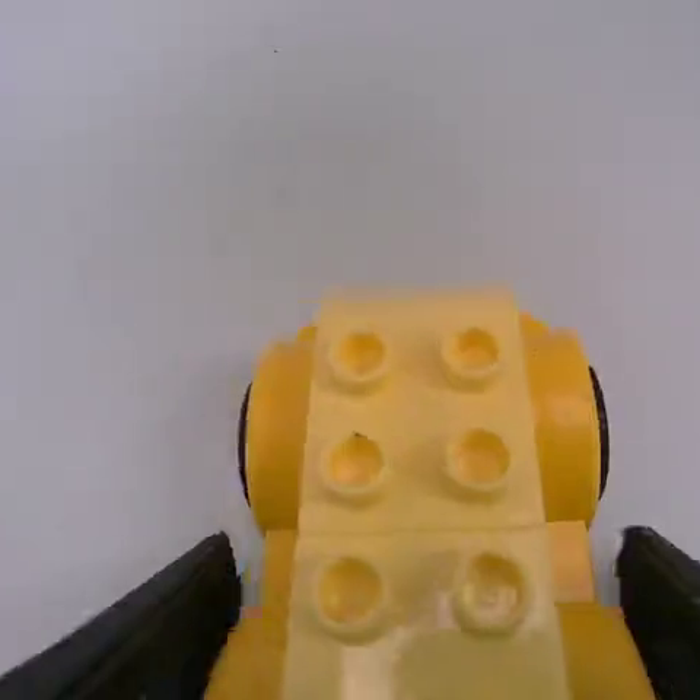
Is the rounded yellow block @ 557,368 less than 0.05 m from the gripper's fingertips?
(A) No (B) Yes
(B) Yes
